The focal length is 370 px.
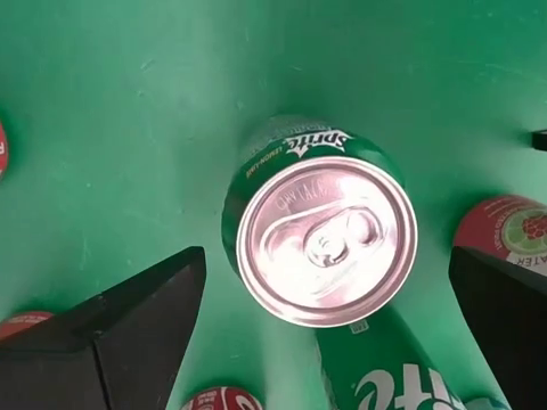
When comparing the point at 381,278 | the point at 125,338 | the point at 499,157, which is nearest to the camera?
the point at 125,338

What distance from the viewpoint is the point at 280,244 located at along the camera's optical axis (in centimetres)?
10.9

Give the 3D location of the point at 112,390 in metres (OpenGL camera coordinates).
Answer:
(-0.028, -0.032, -0.067)

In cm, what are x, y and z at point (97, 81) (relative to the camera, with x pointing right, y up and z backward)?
(-9.6, 6.8, -20.8)

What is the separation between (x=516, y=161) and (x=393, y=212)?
0.569ft

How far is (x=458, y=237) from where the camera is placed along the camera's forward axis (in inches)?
9.12

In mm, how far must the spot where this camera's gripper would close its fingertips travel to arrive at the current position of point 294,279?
14

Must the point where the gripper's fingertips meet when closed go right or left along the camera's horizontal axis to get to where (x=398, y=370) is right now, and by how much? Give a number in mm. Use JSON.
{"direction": "right", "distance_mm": 43}

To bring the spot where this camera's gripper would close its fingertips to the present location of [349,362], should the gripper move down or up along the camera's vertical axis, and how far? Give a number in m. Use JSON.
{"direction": "down", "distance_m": 0.068}

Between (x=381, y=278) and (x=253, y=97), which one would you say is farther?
(x=253, y=97)

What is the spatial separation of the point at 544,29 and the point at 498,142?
2.76 inches

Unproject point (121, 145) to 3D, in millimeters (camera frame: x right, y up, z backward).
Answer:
(-87, 34, -218)

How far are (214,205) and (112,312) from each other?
0.16 m

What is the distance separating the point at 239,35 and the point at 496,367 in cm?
19.1

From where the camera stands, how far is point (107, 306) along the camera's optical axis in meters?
0.07

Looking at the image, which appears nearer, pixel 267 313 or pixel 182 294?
pixel 182 294

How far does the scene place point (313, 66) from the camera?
0.21 meters

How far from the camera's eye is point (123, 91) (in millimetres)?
210

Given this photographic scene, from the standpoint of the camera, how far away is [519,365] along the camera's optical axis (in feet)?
0.25

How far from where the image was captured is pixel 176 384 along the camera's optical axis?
0.872 ft

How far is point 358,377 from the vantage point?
186 mm

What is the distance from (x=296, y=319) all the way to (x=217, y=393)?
0.17 meters

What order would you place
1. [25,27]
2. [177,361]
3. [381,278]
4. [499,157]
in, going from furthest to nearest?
[499,157]
[25,27]
[381,278]
[177,361]

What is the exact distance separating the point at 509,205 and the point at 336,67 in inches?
5.17

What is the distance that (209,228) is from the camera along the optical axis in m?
0.23

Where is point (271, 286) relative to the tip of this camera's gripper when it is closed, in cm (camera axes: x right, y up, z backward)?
(-1.9, -0.7, -0.5)

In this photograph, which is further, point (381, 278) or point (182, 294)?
point (381, 278)
